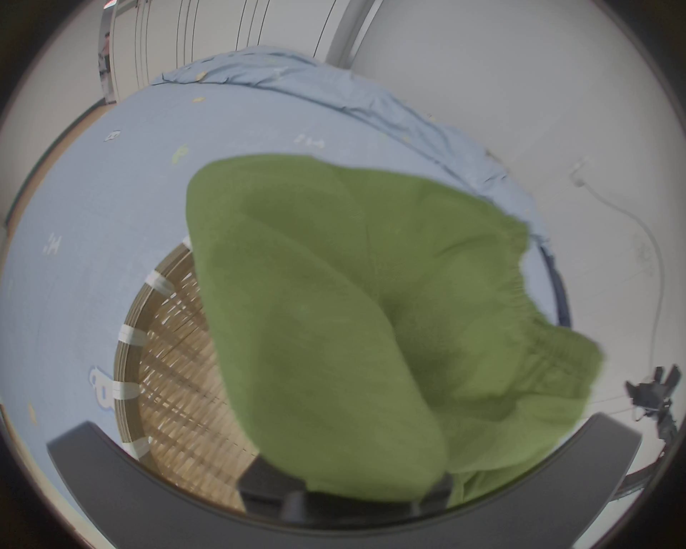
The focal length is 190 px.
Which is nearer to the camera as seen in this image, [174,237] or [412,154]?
[174,237]

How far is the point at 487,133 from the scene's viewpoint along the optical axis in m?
0.982

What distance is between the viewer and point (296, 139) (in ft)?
0.864

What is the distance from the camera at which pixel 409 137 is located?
0.405m

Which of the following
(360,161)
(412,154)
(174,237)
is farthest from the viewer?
(412,154)

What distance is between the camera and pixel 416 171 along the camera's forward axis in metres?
0.355

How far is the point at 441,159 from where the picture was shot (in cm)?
42.4

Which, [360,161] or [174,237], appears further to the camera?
[360,161]

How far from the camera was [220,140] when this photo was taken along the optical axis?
0.212 m

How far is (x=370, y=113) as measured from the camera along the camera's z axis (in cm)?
37.5

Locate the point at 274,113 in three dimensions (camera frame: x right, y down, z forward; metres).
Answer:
(-0.136, -0.319, 0.281)

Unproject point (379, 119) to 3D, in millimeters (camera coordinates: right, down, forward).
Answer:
(95, -400, 384)

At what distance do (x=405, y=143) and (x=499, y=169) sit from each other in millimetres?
479

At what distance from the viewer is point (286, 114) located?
0.291m

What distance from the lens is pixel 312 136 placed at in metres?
0.281

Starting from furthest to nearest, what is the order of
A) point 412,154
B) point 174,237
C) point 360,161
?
point 412,154 → point 360,161 → point 174,237

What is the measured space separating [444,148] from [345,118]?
0.289 meters

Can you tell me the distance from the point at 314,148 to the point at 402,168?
0.588 ft

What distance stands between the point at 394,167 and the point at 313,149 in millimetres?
160

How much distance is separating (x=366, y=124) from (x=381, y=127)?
0.146 ft

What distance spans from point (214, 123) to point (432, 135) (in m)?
0.524

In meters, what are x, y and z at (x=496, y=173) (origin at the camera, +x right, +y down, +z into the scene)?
(0.553, -0.365, 0.496)
